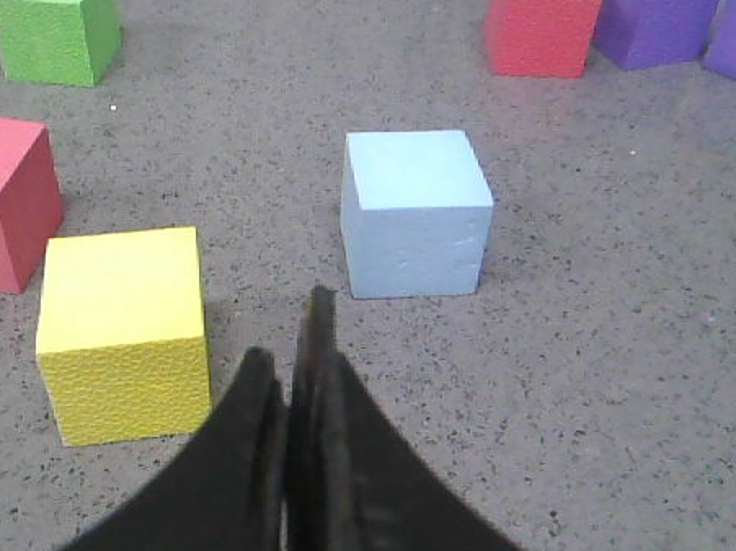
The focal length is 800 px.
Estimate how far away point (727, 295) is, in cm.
39.4
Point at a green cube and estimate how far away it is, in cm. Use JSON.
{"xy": [53, 5], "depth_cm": 49.4}
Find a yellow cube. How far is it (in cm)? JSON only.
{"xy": [123, 344], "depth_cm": 29.0}
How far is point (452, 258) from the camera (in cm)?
37.7
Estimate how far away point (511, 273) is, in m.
0.406
